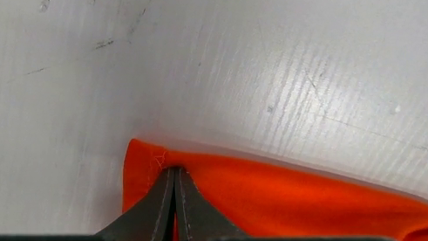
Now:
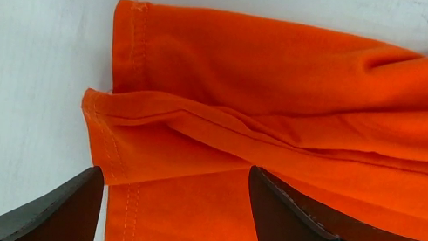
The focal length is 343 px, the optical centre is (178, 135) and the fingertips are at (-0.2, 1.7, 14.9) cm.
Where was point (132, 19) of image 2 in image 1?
[148, 168]
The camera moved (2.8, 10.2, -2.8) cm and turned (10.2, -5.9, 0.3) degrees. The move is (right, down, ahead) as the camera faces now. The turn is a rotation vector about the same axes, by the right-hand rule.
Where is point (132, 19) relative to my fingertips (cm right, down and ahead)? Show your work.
Match in image 1: (148, 168)
Lens distortion: small
With the camera's turn undone = (148, 168) rotated by (-10.2, 5.9, -0.3) degrees = (183, 231)
Parallax in y = 231 - 19 = 212 px
Pixels from centre = 231 - 135 = 96 px
Depth = (focal length * move down - pixels from centre * move ahead) / parallax = (343 * 10.2 - 96 * (-2.8)) / 212 = (3498.6 - (-268.8)) / 212 = 3767.4 / 212 = 17.8 cm
Right of the camera = (x - centre x) * depth / focal length = (132 - 178) * 17.8 / 343 = -2.4 cm
Down from the camera = (y - centre y) * depth / focal length = (19 - 135) * 17.8 / 343 = -6.0 cm
Offset = (right, down, depth) - fingertips = (-2.4, -6.0, 17.8) - (-0.2, 1.7, 14.9) = (-2.2, -7.7, 2.9) cm
Between the fingers? no
